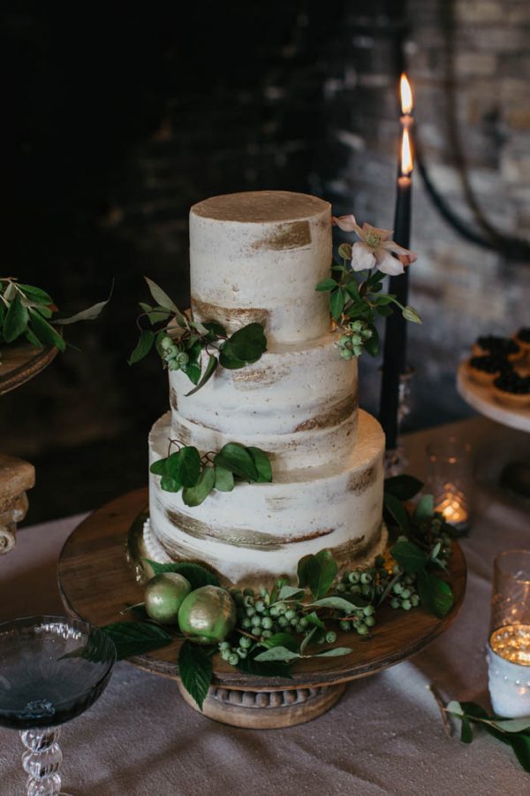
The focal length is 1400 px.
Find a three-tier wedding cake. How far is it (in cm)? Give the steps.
Position in the image: (271, 401)
Endpoints: (263, 191), (276, 576)
Apparent size = √((276 - 263)² + (576 - 191)²) = 385 px
Actual size ≈ 35.9 cm
Distance = focal length × actual size / apparent size = 1400 × 35.9 / 385 = 130.5 cm
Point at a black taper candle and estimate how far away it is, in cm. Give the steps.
Position in the image: (395, 322)
Endpoints: (387, 449), (403, 176)
Apparent size = √((403 - 387)² + (449 - 176)²) = 273 px
Actual size ≈ 29.3 cm
Distance = focal length × actual size / apparent size = 1400 × 29.3 / 273 = 150.3 cm
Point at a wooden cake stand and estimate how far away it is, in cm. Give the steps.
Position in the image: (231, 687)
Endpoints: (58, 574), (422, 648)
Apparent size = √((422 - 58)² + (648 - 574)²) = 371 px
Actual size ≈ 35.6 cm
Distance = focal length × actual size / apparent size = 1400 × 35.6 / 371 = 134.3 cm
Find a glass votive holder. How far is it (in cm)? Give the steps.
Position in the image: (450, 479)
Endpoints: (445, 438), (458, 530)
Apparent size = √((458 - 445)² + (530 - 438)²) = 93 px
Actual size ≈ 11.1 cm
Distance = focal length × actual size / apparent size = 1400 × 11.1 / 93 = 167.1 cm
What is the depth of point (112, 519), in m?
1.487
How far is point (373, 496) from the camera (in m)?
1.366
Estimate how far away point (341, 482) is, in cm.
132.1
